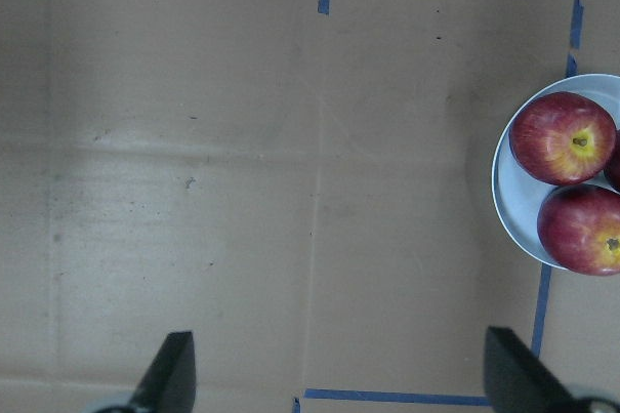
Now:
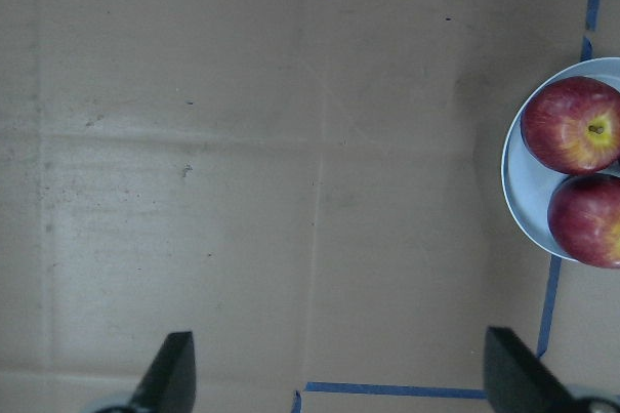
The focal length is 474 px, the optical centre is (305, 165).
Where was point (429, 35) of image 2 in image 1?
[421, 53]
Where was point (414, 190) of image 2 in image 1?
[408, 200]
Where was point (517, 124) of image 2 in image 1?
[505, 137]
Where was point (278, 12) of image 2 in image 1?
[277, 32]
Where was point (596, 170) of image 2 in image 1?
[581, 181]
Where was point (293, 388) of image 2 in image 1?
[292, 395]
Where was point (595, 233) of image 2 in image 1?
[582, 241]
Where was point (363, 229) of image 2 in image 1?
[359, 238]
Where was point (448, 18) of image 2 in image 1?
[439, 37]
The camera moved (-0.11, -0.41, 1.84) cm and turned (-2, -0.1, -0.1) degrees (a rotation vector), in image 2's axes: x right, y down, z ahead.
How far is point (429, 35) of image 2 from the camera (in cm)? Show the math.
Match in image 1: (421, 53)
Lens distortion: small
With the camera's turn undone = (421, 53) rotated by (2, 0.1, 0.1) degrees = (423, 36)
Disparity in x = 423 − 429 = -6 px, too small to triangulate
Depth by eye ≈ 42.0 cm
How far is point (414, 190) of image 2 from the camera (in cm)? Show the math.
Match in image 1: (408, 200)
Lens distortion: small
With the camera's turn undone = (408, 200) rotated by (2, 0.1, 0.1) degrees = (409, 184)
Disparity in y = 184 − 190 = -6 px, too small to triangulate
Depth by eye ≈ 44.0 cm
